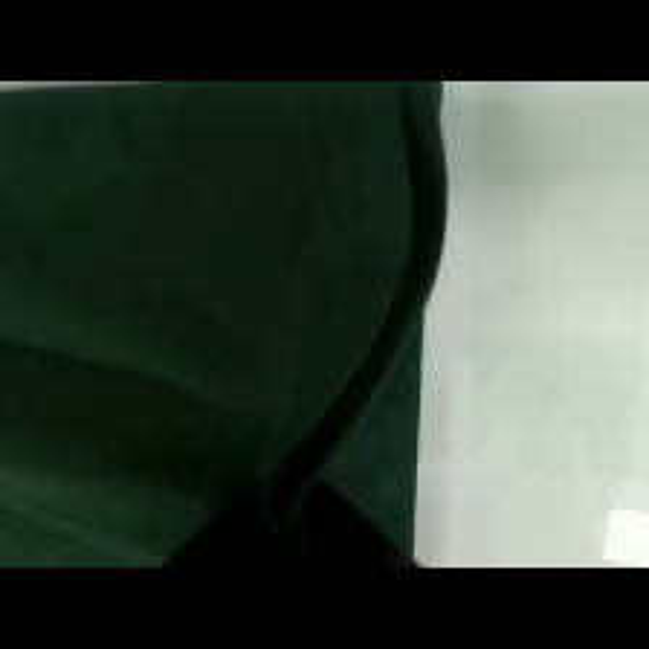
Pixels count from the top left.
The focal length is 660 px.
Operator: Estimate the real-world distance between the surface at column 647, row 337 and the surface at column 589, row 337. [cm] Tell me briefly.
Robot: It's about 1.4 centimetres.
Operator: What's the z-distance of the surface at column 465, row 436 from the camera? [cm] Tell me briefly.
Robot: Close to 20.3 centimetres.
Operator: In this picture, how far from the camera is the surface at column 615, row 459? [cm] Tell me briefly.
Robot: Looks like 19.0 centimetres.
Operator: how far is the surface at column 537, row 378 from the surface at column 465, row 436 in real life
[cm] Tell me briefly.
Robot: The distance is about 2.8 centimetres.
